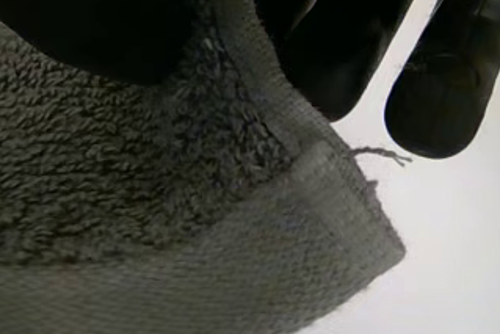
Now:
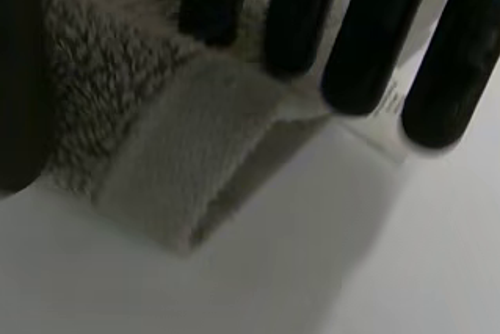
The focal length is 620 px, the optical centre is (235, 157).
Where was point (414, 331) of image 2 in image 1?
out of view
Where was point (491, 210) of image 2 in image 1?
out of view
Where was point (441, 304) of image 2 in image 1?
out of view
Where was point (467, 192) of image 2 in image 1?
out of view
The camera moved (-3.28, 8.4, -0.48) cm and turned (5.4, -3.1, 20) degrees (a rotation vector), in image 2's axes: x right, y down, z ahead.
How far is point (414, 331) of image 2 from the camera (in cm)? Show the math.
In image 1: out of view, so can't triangulate
Estimated depth ≈ 19.6 cm
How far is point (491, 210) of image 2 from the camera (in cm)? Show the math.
In image 1: out of view, so can't triangulate
Estimated depth ≈ 24.2 cm
